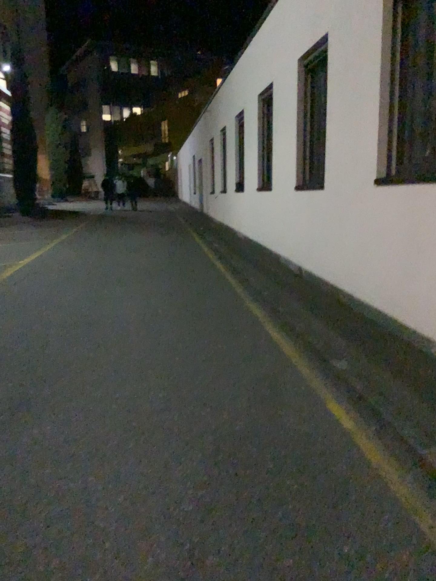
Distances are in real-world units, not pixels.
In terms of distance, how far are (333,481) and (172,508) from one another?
2.61 feet

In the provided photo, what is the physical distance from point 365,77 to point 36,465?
4135 mm

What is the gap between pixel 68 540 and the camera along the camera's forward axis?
190 centimetres

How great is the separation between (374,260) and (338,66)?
6.76ft

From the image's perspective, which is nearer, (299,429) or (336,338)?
(299,429)

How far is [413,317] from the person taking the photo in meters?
3.85

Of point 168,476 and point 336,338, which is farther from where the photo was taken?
point 336,338

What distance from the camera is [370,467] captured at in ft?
8.09

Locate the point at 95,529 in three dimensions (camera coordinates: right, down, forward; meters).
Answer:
(-0.49, 0.99, 1.97)

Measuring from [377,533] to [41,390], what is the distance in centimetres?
225

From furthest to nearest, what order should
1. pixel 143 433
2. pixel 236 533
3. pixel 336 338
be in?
pixel 336 338, pixel 143 433, pixel 236 533

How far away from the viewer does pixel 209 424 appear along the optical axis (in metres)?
2.84

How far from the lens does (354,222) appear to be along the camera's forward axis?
4863 mm

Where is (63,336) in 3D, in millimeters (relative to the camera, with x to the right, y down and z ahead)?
(-1378, 465, 4344)

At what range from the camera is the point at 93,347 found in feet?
13.4

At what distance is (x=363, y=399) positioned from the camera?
3.20m

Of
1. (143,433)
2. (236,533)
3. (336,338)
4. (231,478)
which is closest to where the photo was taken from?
(236,533)

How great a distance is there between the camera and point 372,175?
4527 millimetres

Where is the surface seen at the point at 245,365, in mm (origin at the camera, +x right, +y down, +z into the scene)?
(220, 635, 3775)

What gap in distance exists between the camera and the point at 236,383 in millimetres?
3430

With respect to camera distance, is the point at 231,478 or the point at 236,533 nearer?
the point at 236,533

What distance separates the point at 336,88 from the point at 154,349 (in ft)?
10.6

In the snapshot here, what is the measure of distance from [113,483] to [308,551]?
36.5 inches
